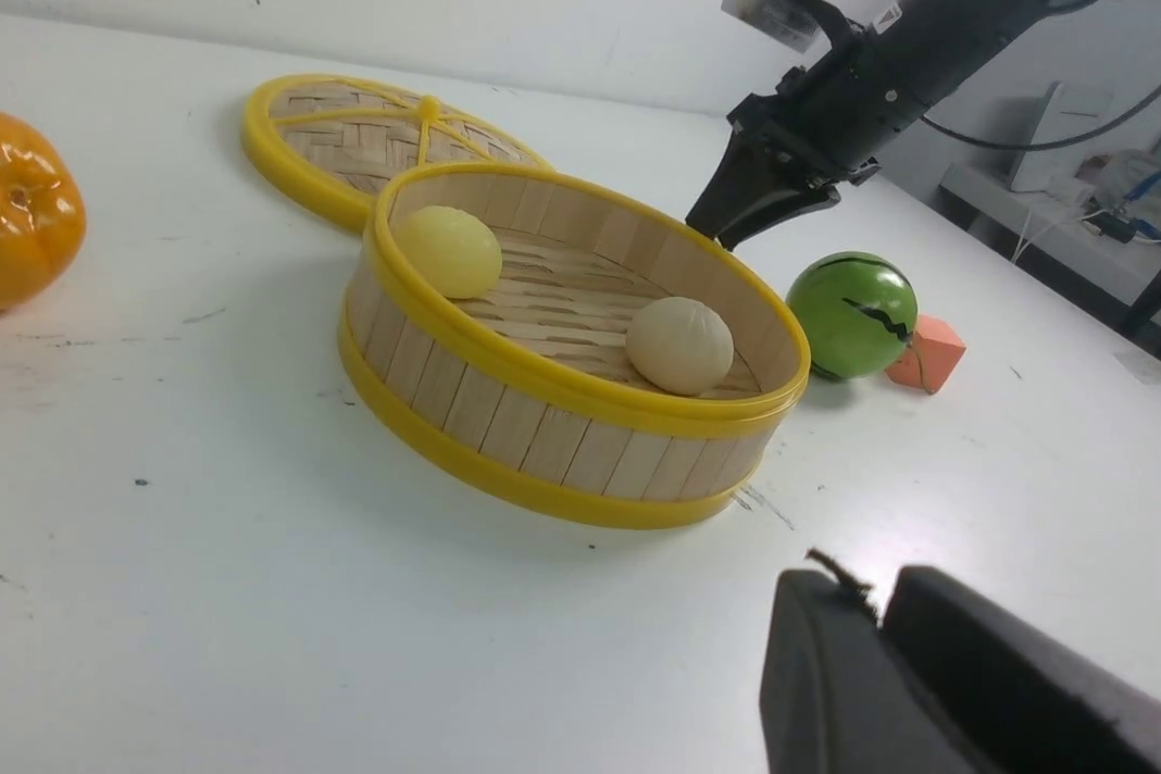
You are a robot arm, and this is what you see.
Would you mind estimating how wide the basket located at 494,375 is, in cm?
19.8 cm.
